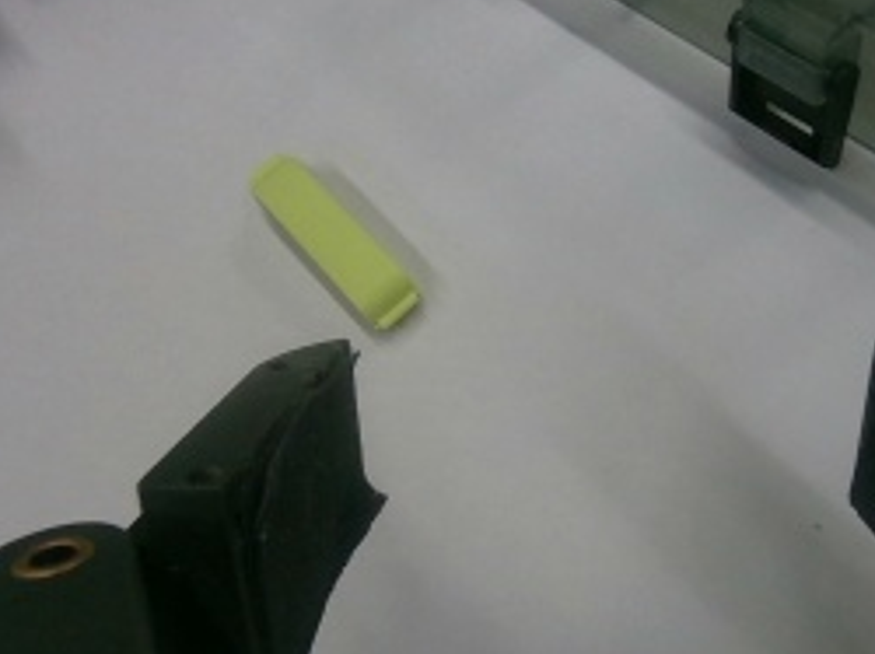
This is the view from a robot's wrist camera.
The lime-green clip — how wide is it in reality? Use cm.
~1.4cm.
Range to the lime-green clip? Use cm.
~17.1cm.
